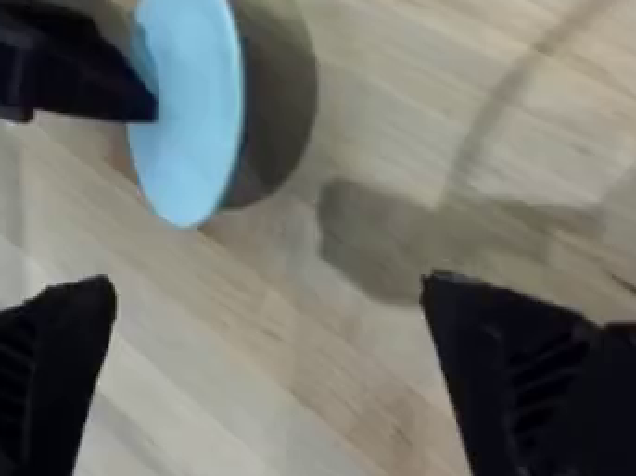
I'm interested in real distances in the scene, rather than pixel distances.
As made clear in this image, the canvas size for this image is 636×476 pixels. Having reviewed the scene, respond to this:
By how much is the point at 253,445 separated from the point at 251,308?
0.078 metres

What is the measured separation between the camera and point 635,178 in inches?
9.72

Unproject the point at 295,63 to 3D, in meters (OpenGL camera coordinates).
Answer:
(-0.010, 0.076, -0.298)

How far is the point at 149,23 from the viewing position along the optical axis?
1.037ft

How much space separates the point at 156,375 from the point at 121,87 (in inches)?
6.57

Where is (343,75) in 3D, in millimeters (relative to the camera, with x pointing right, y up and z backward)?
(11, 69, -288)

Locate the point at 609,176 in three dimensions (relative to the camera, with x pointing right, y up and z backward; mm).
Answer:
(103, 22, -251)

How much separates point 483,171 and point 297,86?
8.9 cm

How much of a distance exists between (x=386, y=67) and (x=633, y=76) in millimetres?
89

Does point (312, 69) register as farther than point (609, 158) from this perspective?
Yes

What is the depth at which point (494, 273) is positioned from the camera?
277mm

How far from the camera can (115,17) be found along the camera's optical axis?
1.109ft

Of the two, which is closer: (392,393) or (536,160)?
(536,160)

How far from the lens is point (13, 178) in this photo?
15.87 inches

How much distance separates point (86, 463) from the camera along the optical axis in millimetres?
433

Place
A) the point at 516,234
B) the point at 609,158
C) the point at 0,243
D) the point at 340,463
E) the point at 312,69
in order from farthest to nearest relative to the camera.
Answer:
the point at 0,243 > the point at 340,463 > the point at 312,69 > the point at 516,234 > the point at 609,158

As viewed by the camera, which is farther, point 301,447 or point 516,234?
point 301,447

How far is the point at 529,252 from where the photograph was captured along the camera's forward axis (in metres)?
0.269

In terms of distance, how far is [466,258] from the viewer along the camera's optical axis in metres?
0.281

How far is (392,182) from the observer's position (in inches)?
11.38

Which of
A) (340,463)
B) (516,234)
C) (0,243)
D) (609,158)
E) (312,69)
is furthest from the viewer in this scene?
(0,243)

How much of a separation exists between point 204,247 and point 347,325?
0.085 metres

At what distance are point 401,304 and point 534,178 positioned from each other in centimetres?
7.8
